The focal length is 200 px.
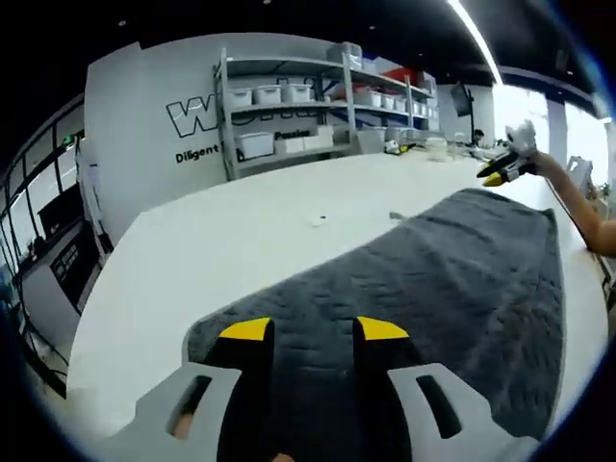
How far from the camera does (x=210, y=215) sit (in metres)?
0.454

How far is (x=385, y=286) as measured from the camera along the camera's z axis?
193 mm

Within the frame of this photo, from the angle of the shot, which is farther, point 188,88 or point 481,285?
point 188,88

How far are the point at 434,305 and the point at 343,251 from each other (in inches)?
5.45

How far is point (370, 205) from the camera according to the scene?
16.03 inches

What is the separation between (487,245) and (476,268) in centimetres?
7.1

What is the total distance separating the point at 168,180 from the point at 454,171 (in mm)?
2579

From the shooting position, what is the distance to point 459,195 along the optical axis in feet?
1.306

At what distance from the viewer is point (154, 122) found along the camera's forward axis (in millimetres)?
1537

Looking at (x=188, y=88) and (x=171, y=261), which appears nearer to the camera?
(x=171, y=261)

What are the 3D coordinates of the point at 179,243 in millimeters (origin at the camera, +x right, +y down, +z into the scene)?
(-259, 24, 337)

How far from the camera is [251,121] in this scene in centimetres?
223.2

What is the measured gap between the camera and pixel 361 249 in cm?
25.6

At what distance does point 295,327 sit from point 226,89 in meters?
2.019

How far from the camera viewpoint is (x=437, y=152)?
3.016ft

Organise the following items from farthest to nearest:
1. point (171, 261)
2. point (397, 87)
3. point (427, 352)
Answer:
point (397, 87), point (171, 261), point (427, 352)

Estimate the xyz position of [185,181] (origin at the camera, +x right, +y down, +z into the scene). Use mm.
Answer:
(-1492, -579, 2015)

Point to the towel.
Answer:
[462, 279]
